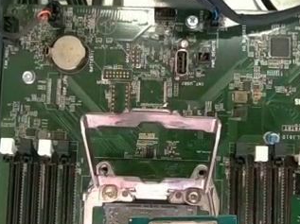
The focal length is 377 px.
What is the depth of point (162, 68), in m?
0.219
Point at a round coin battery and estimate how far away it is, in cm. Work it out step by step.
Pixel: (67, 50)
Edges: (55, 39), (82, 67)
Apparent size = sqrt((82 - 55)**2 + (67 - 39)**2) = 39 px
True size ~ 2.3 cm
Distance from the camera = focal length * true size / apparent size = 377 * 2.3 / 39 = 22.2 cm
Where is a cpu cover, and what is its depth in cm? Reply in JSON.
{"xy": [151, 120], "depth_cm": 21.6}
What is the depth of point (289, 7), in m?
0.235
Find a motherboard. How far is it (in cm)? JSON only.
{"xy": [286, 91], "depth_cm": 21.7}
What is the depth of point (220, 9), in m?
0.196
